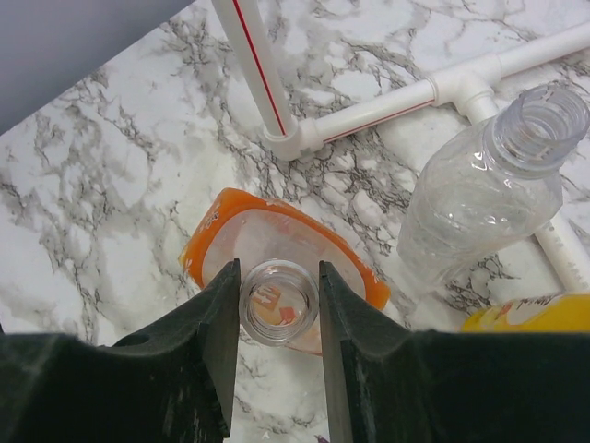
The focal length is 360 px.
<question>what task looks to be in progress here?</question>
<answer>grasping a bottle by its neck</answer>
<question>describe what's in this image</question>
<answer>Two black gripper fingers are at the neck of a clear and orange container on a marble-look surface, with a clear open bottle, a partly visible yellow object and white pipes with red stripes nearby.</answer>
<question>Say which is nearer to the lens: the point at <458, 290> or the spot at <230, 222>. Use a full sentence.</question>
<answer>The point at <458, 290> and the spot at <230, 222> differ in depth, and the closer of them is the spot at <230, 222>.</answer>
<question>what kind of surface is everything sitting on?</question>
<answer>white marble-patterned surface with grey veins</answer>
